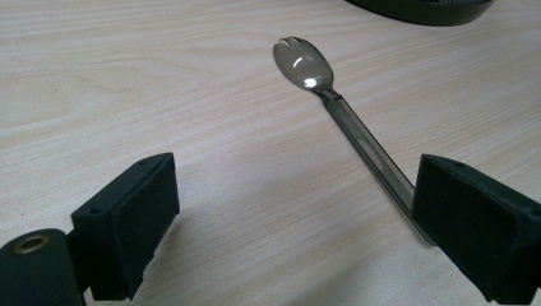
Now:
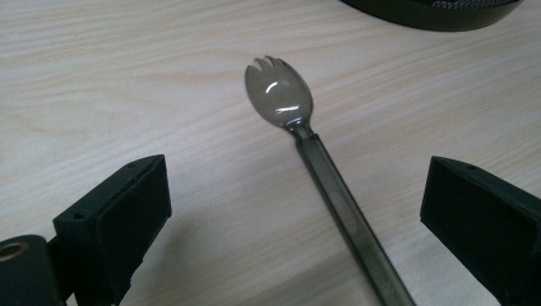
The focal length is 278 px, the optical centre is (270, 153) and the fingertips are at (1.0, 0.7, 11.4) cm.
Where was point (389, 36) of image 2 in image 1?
[388, 27]
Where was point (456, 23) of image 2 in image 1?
[441, 18]
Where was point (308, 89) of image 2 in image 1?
[328, 63]
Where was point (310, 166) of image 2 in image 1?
[338, 120]
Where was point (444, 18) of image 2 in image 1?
[431, 14]
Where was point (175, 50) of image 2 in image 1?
[210, 31]
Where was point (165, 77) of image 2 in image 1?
[204, 50]
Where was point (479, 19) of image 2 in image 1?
[459, 16]
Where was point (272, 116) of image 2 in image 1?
[300, 82]
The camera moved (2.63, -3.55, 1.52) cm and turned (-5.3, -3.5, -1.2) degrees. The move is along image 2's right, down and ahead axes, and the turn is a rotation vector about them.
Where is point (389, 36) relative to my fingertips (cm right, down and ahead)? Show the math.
Match in image 1: (388, 27)
Lens distortion: small
Corrected for the turn = (388, 27) rotated by (5.3, 3.5, 1.2) degrees = (418, -7)
Disparity in y = -7 - 36 = -43 px
Pixels from centre = -7 - 153 = -160 px
Depth = (focal length * move down - pixels from centre * move ahead) / disparity = (278 * (-3.55) - (-160) * 1.52) / (-43) = (-986.9 - (-243.2)) / (-43) = -743.7 / (-43) = 17.3 cm
Right of the camera: about 7.5 cm
Down from the camera: about -7.4 cm
Offset = (right, down, depth) - fingertips = (7.5, -7.4, 17.3) - (1.0, 0.7, 11.4) = (6.5, -8.1, 5.9) cm
Between the fingers? no
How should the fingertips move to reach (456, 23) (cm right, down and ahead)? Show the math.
Match in image 1: (441, 18)
Lens distortion: small
Corrected for the turn = (441, 18) rotated by (5.3, 3.5, 1.2) degrees = (479, -18)
Disparity in y = -18 - 23 = -41 px
Pixels from centre = -18 - 153 = -171 px
Depth = (focal length * move down - pixels from centre * move ahead) / disparity = (278 * (-3.55) - (-171) * 1.52) / (-41) = (-986.9 - (-259.92)) / (-41) = -726.98 / (-41) = 17.7 cm
Right of the camera: about 12.0 cm
Down from the camera: about -8.4 cm
Offset = (right, down, depth) - fingertips = (12.0, -8.4, 17.7) - (1.0, 0.7, 11.4) = (11.0, -9.1, 6.3) cm
Between the fingers? no
